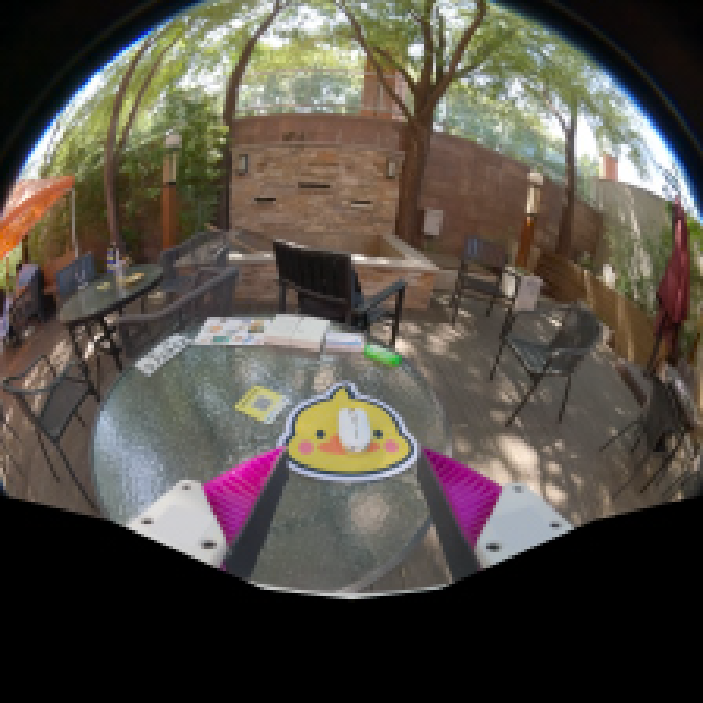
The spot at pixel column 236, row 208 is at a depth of 3.58 metres.
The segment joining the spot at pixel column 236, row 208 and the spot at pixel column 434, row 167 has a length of 3.26 metres.
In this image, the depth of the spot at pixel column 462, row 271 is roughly 2.52 metres.
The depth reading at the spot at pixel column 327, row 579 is 0.26 metres.
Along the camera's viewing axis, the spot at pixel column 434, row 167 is 3.65 metres out.
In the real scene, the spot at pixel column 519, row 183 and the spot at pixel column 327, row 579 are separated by 5.87 metres, point to point.
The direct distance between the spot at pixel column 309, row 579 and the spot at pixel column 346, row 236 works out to 4.31 metres.
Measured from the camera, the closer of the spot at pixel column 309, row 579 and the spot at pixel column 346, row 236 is the spot at pixel column 309, row 579.
